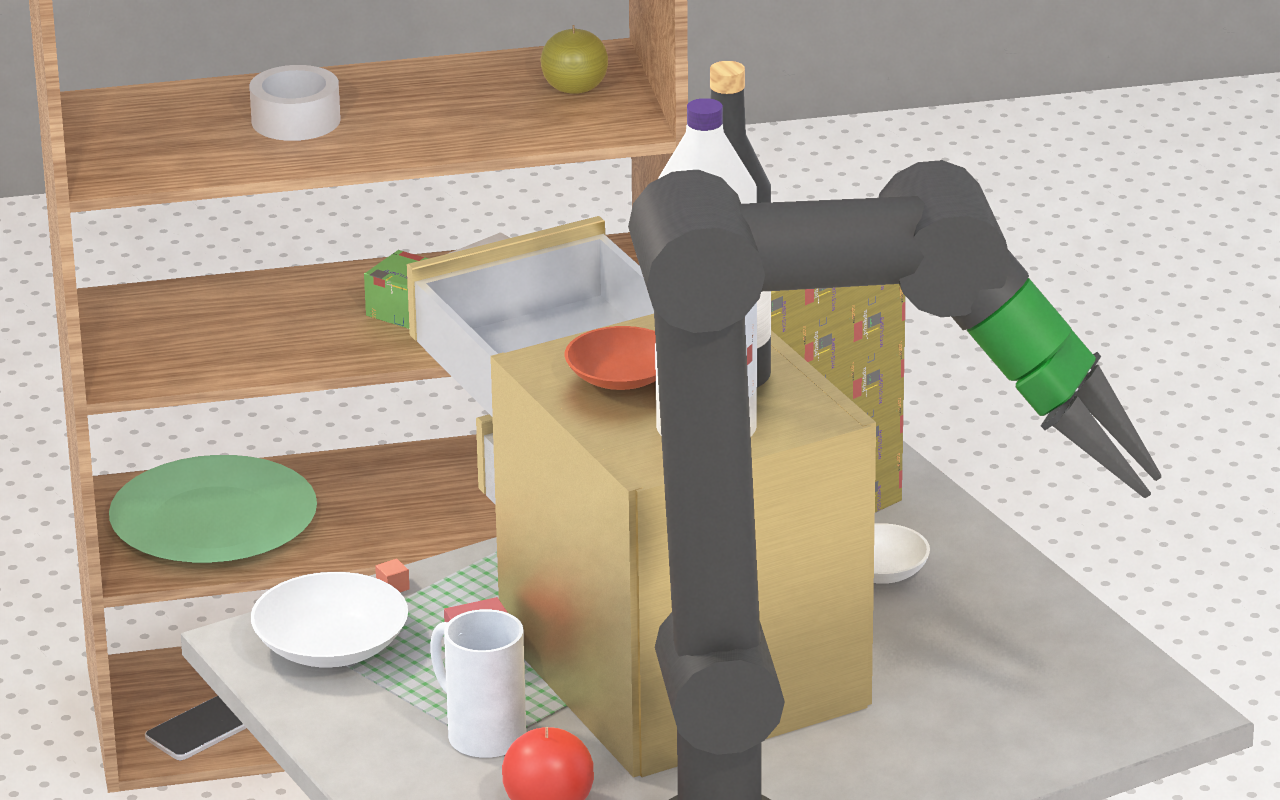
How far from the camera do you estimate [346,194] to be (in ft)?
22.955

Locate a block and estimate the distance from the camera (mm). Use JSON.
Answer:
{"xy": [394, 574], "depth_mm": 4284}

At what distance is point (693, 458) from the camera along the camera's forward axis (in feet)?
12.066

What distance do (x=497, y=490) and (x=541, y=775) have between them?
0.330m

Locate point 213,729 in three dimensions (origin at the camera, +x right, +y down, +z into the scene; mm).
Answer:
(-535, 414, 5683)

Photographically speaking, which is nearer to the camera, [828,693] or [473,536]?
[828,693]

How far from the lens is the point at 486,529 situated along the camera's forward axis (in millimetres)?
5592

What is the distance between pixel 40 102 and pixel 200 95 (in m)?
0.197

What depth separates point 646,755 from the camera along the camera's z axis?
4.013 m

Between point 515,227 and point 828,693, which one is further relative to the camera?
point 515,227

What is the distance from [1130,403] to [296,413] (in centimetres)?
118.1

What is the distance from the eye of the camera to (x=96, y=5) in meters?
6.874

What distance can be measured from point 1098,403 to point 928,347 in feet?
9.062

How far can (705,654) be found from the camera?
3.773 metres

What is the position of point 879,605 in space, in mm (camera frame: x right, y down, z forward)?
(226, 194, 4267)

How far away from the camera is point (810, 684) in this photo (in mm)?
4068

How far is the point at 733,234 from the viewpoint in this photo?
3559 millimetres
